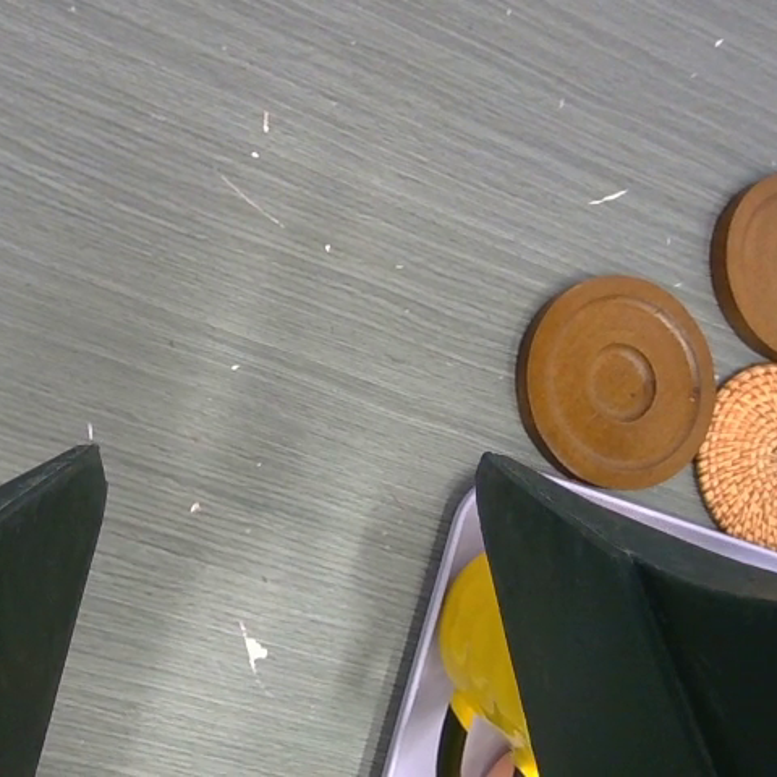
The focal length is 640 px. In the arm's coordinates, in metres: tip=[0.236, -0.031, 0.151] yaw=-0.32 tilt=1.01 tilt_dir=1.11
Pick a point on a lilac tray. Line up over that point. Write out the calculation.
Lilac tray: pixel (418, 729)
Going straight down, the gripper lands at: (225, 461)
Offset right in the image ~ 0.091 m
Offset up in the image ~ -0.123 m
Image right, in the arm's axes = (cos(yaw), sin(yaw)) = (cos(-0.32), sin(-0.32)) = (0.949, -0.315)
Image up, in the arm's axes = (-sin(yaw), cos(yaw)) = (0.315, 0.949)
Move = offset right * image right + offset up * image up = 0.091 * (0.949, -0.315) + (-0.123) * (0.315, 0.949) = (0.048, -0.145) m
New position = tip + move = (0.236, -0.031) + (0.048, -0.145) = (0.284, -0.176) m
Length of the move = sqrt(0.048**2 + (-0.145)**2) = 0.153 m
Already lined up (within 0.02 m)? 0.153 >= 0.02, so no
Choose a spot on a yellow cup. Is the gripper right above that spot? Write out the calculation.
Yellow cup: pixel (476, 656)
Going straight down, the gripper lands at: (225, 461)
Offset right in the image ~ 0.097 m
Offset up in the image ~ -0.077 m
Image right, in the arm's axes = (cos(yaw), sin(yaw)) = (cos(-0.32), sin(-0.32)) = (0.949, -0.315)
Image up, in the arm's axes = (-sin(yaw), cos(yaw)) = (0.315, 0.949)
Move = offset right * image right + offset up * image up = 0.097 * (0.949, -0.315) + (-0.077) * (0.315, 0.949) = (0.068, -0.104) m
New position = tip + move = (0.236, -0.031) + (0.068, -0.104) = (0.304, -0.135) m
Length of the move = sqrt(0.068**2 + (-0.104)**2) = 0.124 m
Lined up (within 0.02 m)? 0.124 >= 0.02, so no
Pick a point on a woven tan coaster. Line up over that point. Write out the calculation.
Woven tan coaster: pixel (756, 460)
Going straight down, the gripper lands at: (225, 461)
Offset right in the image ~ 0.283 m
Offset up in the image ~ 0.001 m
Image right, in the arm's axes = (cos(yaw), sin(yaw)) = (cos(-0.32), sin(-0.32)) = (0.949, -0.315)
Image up, in the arm's axes = (-sin(yaw), cos(yaw)) = (0.315, 0.949)
Move = offset right * image right + offset up * image up = 0.283 * (0.949, -0.315) + 0.001 * (0.315, 0.949) = (0.269, -0.088) m
New position = tip + move = (0.236, -0.031) + (0.269, -0.088) = (0.505, -0.119) m
Length of the move = sqrt(0.269**2 + (-0.088)**2) = 0.283 m
Already lined up (within 0.02 m)? 0.283 >= 0.02, so no
